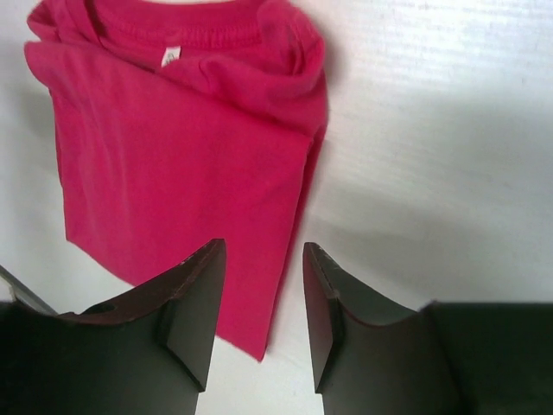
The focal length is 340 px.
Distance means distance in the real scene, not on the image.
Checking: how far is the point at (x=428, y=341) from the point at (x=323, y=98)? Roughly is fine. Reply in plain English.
It comes to 17 centimeters.
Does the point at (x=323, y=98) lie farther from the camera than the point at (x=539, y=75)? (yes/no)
yes
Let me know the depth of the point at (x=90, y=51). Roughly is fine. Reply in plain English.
Approximately 23 centimeters.
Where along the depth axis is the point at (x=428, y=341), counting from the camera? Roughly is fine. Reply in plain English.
3 centimeters or so.
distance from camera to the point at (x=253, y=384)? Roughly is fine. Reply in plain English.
About 31 centimeters.
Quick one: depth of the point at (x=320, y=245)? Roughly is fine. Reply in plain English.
Close to 22 centimeters.
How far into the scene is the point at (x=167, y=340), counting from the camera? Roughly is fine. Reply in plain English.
Its depth is about 7 centimeters.
